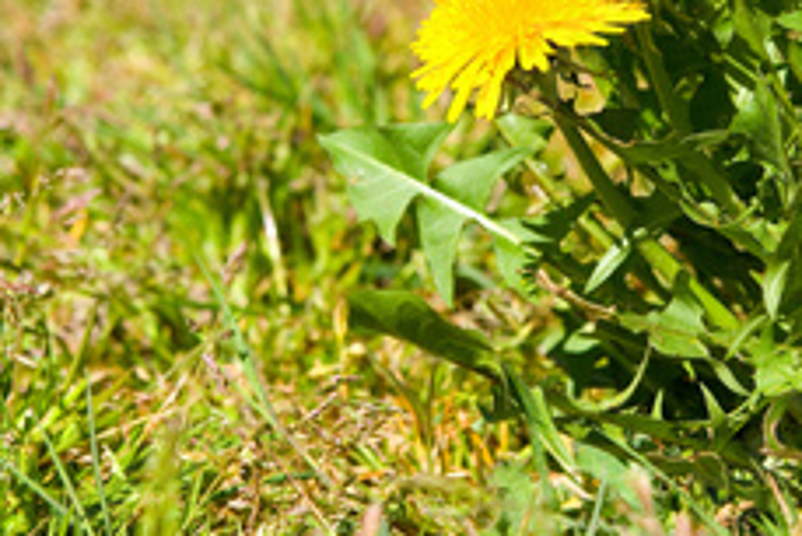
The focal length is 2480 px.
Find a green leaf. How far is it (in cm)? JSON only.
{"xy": [404, 173], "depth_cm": 39.9}
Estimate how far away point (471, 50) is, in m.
0.337
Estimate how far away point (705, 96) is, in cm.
38.7
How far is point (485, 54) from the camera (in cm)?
33.6
